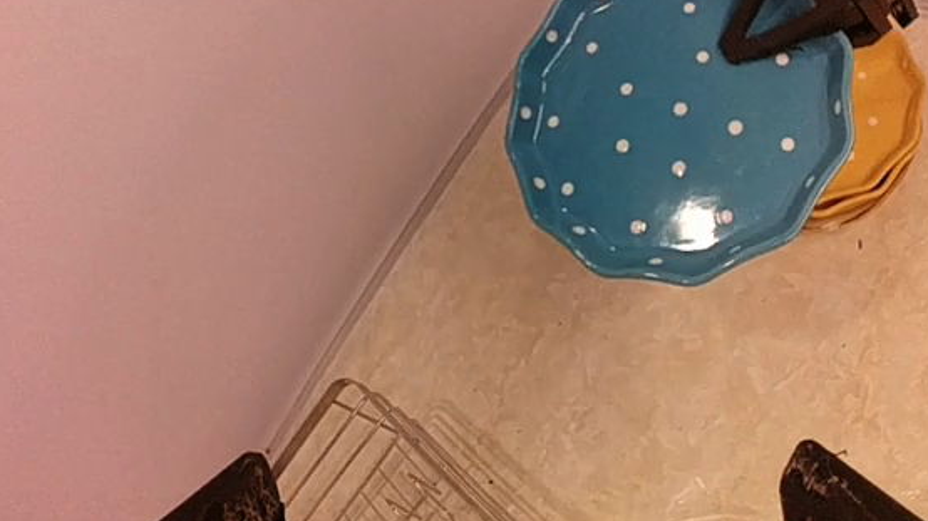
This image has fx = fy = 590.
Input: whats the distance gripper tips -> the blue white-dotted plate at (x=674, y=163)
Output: Something like 23.3 centimeters.
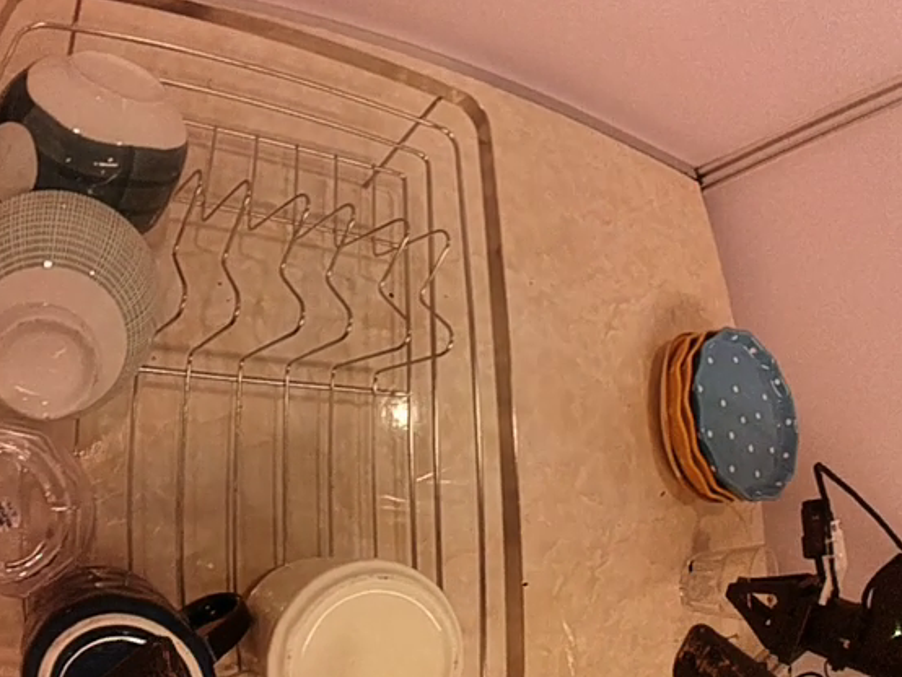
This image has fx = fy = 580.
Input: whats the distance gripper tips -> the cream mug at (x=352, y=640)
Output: Something like 15.9 centimeters.
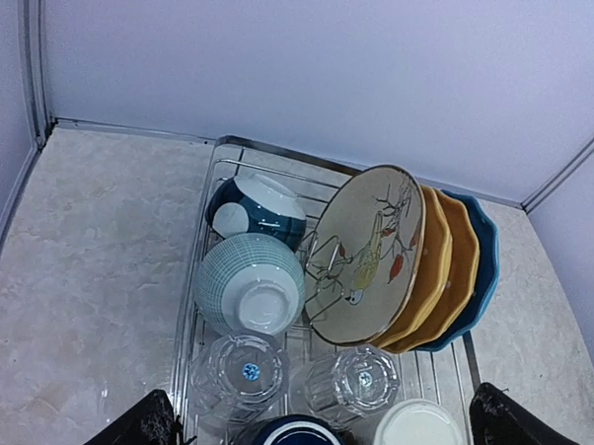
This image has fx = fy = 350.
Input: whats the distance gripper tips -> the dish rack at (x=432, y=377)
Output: Something like 40.5 centimeters.
